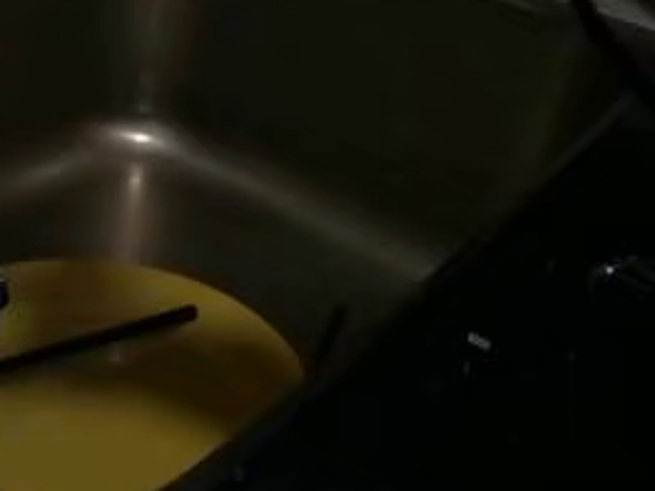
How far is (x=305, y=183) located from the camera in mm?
656

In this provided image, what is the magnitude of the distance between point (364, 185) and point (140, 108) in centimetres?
15.7

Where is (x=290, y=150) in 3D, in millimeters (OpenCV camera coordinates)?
(-24, -62, 654)

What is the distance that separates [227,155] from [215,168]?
1.2 centimetres

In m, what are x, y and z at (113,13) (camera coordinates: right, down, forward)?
(-0.133, -0.145, 0.615)

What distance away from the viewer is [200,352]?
1.698 ft

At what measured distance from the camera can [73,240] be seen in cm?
57.8

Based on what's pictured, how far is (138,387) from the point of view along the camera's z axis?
1.599 feet

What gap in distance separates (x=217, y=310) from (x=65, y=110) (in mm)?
177

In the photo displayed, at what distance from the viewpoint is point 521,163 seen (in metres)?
0.59

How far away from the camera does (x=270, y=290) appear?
59.1cm

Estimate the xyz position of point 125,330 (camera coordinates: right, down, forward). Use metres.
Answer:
(-0.102, 0.042, 0.510)

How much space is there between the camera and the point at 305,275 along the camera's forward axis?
2.011ft

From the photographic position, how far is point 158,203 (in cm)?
63.4

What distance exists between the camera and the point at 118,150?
65.5 centimetres

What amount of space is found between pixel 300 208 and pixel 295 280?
0.06 m
